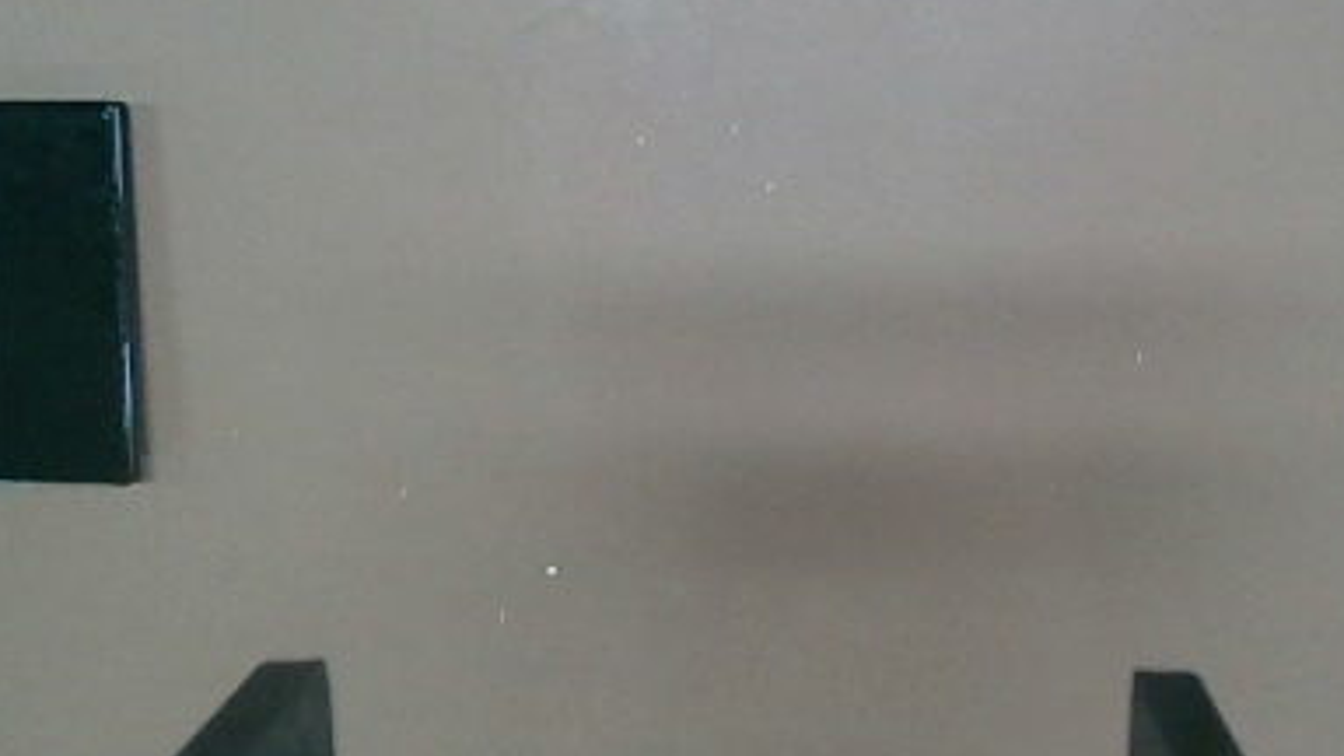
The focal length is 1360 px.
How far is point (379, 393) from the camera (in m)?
0.56
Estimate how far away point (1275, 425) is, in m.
0.55
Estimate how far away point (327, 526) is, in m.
0.56
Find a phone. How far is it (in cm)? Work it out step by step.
Location: (36, 169)
Edge pixels: (35, 102), (55, 480)
Apparent size = √((55 − 35)² + (480 − 102)²) = 379 px
Actual size ≈ 15.5 cm
Depth = focal length × actual size / apparent size = 1360 × 15.5 / 379 = 55.6 cm
